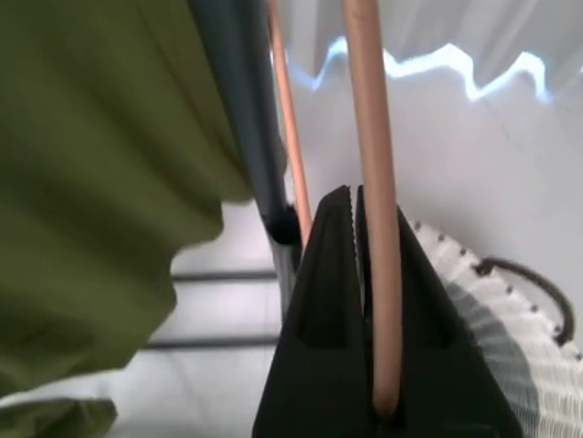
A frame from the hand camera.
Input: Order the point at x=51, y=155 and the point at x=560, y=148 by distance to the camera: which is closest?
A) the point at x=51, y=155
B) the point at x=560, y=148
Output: A
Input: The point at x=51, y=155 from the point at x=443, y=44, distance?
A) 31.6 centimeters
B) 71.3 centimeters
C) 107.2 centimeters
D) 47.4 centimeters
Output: C
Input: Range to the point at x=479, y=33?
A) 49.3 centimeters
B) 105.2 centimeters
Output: B
